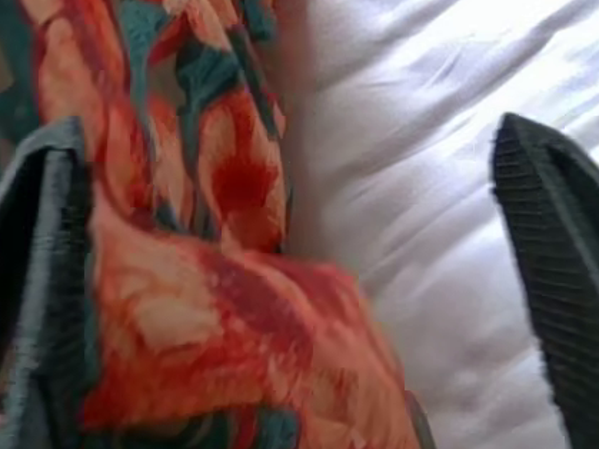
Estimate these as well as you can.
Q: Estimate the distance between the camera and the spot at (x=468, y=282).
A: roughly 453 millimetres
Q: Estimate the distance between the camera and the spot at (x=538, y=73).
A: roughly 483 millimetres
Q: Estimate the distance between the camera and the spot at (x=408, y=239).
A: roughly 473 millimetres
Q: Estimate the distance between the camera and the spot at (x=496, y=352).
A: roughly 434 millimetres
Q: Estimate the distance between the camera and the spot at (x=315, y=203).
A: roughly 503 millimetres
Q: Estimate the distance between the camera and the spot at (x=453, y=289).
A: roughly 454 millimetres
